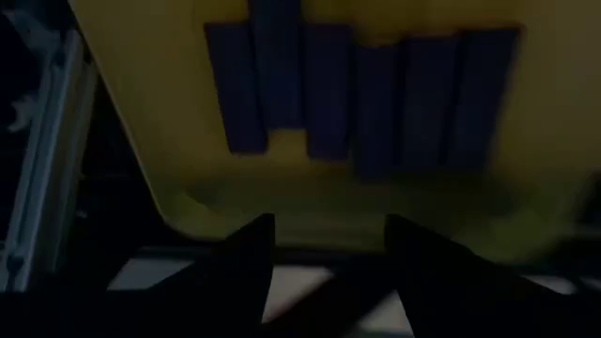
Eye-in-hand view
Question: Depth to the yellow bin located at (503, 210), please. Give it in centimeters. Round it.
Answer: Along the camera's viewing axis, the yellow bin located at (503, 210) is 14 centimeters out.

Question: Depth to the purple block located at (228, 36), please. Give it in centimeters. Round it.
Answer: Along the camera's viewing axis, the purple block located at (228, 36) is 11 centimeters out.

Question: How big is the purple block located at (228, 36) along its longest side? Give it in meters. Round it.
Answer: Along its longest axis, the purple block located at (228, 36) measures 0.05 meters.

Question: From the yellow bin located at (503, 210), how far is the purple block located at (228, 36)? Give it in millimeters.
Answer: The distance separating the yellow bin located at (503, 210) and the purple block located at (228, 36) is roughly 137 millimeters.

